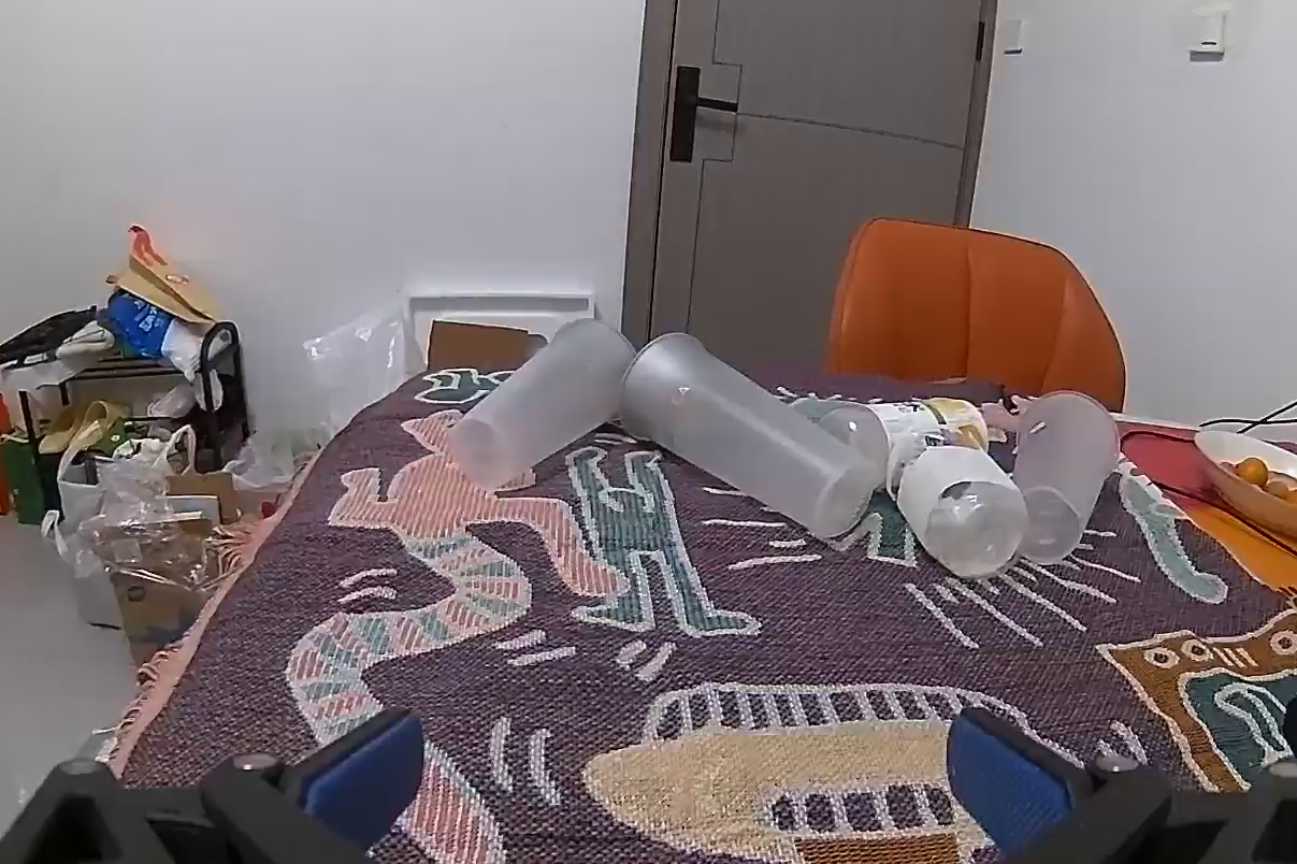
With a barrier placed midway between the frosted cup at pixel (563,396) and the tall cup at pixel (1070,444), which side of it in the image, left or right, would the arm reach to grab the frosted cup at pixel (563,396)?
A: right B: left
B
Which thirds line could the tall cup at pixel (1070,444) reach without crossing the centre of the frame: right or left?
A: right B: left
A
